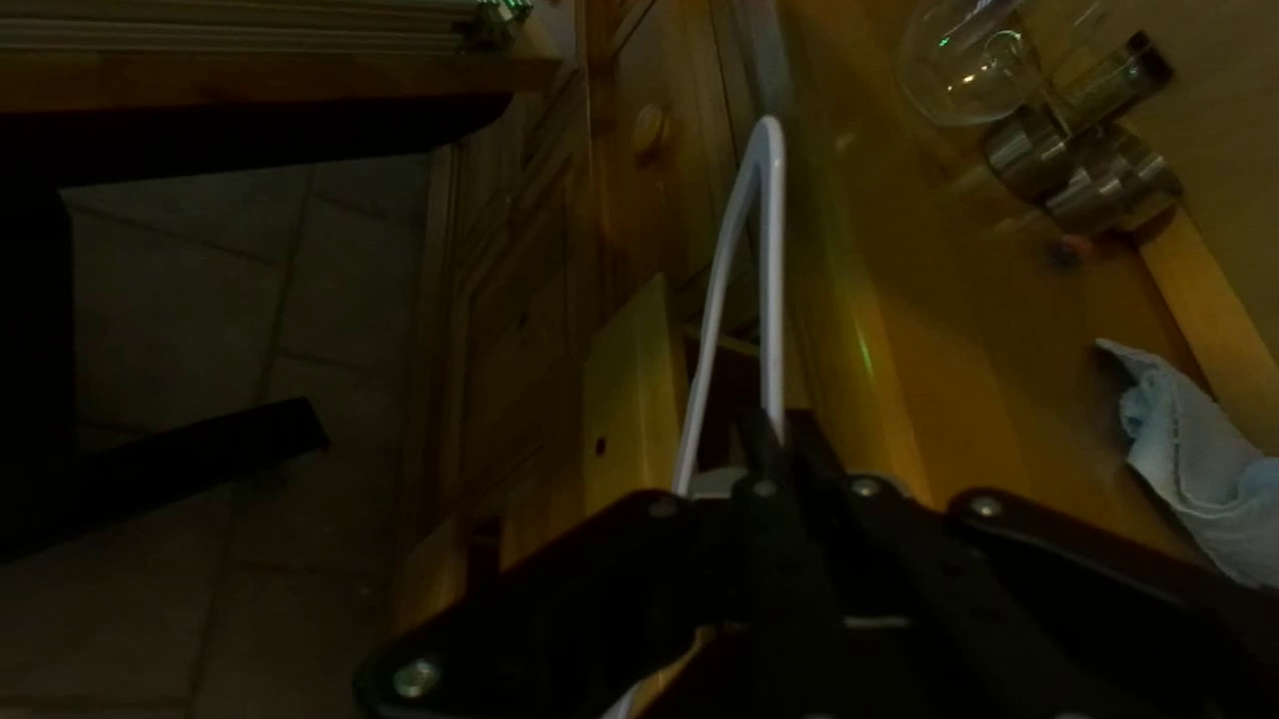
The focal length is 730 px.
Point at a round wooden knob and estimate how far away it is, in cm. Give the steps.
Location: (650, 128)
Edges: (647, 156), (653, 104)
Size in the image = √((653 − 647)² + (156 − 104)²) = 52 px
Actual size ≈ 4.6 cm
Distance from the camera = focal length × actual size ÷ size in the image = 730 × 4.6 ÷ 52 = 64.6 cm
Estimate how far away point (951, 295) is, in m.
0.38
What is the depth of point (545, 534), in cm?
62.6
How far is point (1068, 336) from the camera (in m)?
0.45
